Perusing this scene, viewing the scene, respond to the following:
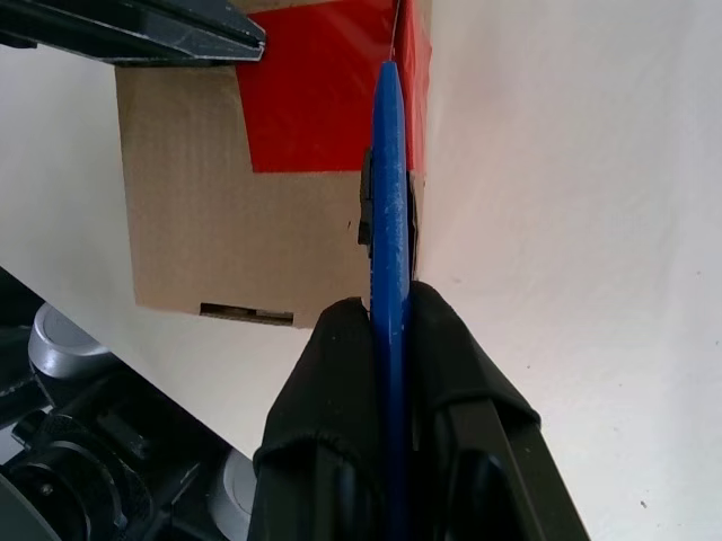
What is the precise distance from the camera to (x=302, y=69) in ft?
0.370

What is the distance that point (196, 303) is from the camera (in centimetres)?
13.8

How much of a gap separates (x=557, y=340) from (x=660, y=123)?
0.093 m

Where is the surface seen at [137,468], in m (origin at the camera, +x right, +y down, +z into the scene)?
(-0.151, 0.138, 0.309)

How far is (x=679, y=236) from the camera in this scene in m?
0.169

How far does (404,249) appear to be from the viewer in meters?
0.078

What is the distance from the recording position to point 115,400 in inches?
13.49

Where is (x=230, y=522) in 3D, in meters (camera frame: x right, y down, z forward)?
(-0.088, 0.182, 0.320)

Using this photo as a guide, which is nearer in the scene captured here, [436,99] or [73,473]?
[436,99]

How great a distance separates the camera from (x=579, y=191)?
175 millimetres

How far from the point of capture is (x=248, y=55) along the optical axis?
0.363 ft

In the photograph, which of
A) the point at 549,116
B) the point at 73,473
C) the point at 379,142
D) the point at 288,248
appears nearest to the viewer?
the point at 379,142

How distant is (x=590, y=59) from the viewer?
0.164 meters

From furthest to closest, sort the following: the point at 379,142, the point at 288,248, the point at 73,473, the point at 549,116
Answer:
the point at 73,473
the point at 549,116
the point at 288,248
the point at 379,142

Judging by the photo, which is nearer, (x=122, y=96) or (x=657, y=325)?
(x=122, y=96)

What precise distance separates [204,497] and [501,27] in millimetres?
355

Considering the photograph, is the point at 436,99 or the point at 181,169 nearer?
the point at 181,169

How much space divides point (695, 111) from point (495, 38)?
0.252ft

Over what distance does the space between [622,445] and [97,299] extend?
0.903 feet

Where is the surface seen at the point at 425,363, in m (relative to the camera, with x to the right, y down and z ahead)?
(0.011, 0.014, 0.067)

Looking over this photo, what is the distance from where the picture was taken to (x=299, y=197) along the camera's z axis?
0.121 m

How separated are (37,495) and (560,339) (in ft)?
0.994
